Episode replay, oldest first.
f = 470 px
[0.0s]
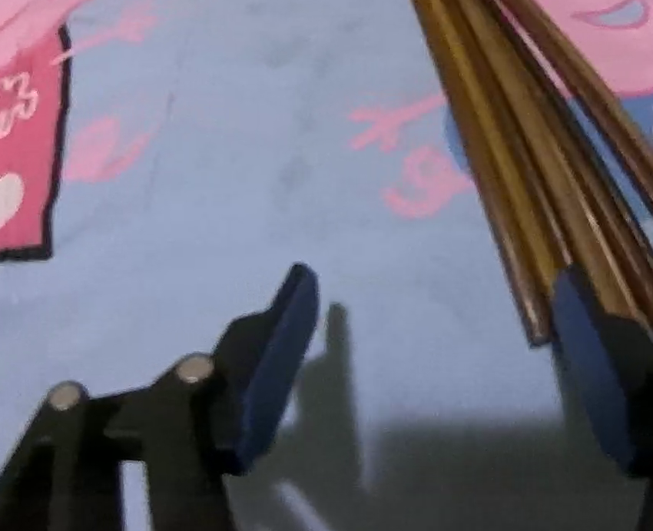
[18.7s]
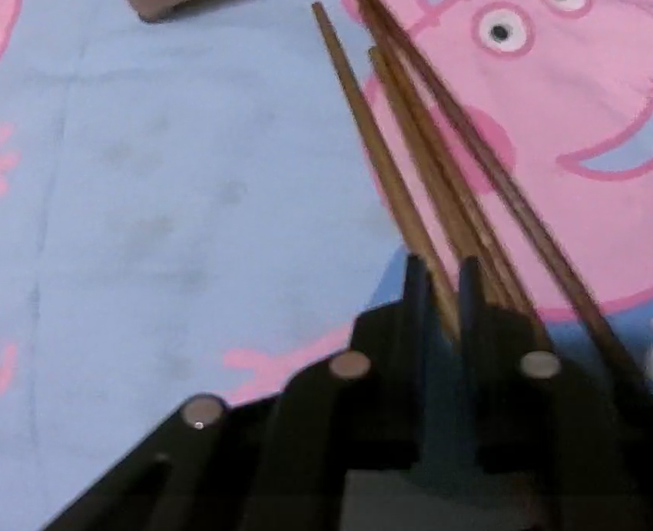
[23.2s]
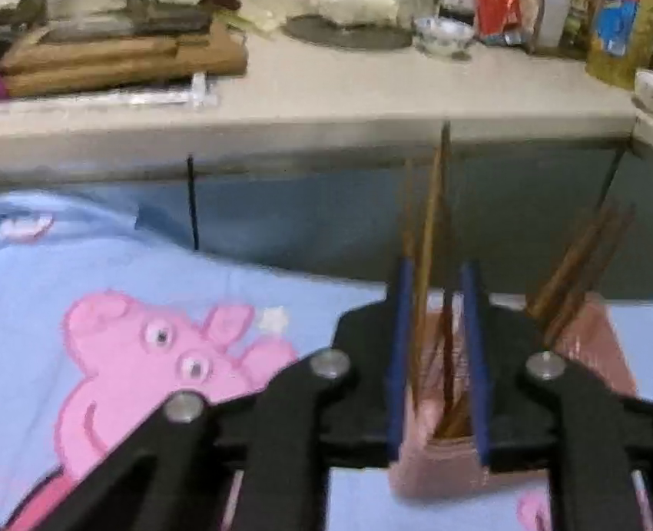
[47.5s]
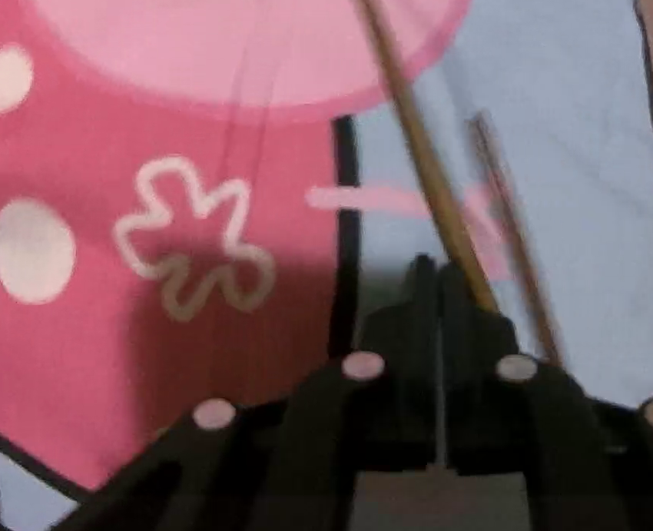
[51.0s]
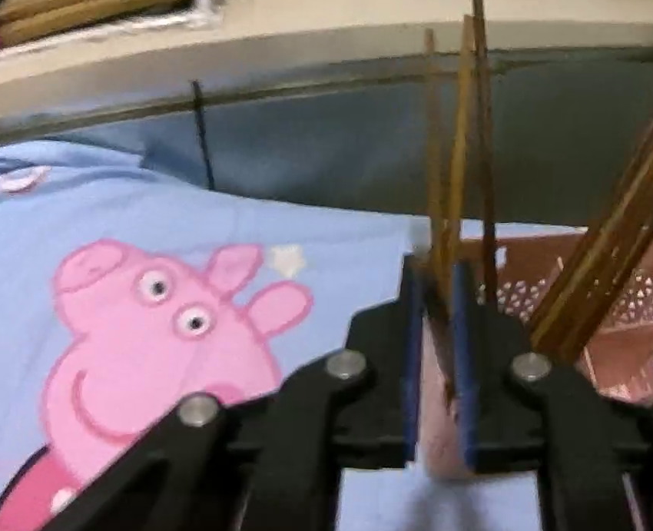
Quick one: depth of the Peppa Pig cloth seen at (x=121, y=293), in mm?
343
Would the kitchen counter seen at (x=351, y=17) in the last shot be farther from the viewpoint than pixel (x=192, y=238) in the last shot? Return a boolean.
true
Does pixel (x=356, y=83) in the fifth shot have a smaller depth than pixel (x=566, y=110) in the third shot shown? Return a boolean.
true
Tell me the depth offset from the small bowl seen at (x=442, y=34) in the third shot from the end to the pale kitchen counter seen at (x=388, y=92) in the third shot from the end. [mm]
-138
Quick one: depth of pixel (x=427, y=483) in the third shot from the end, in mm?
284
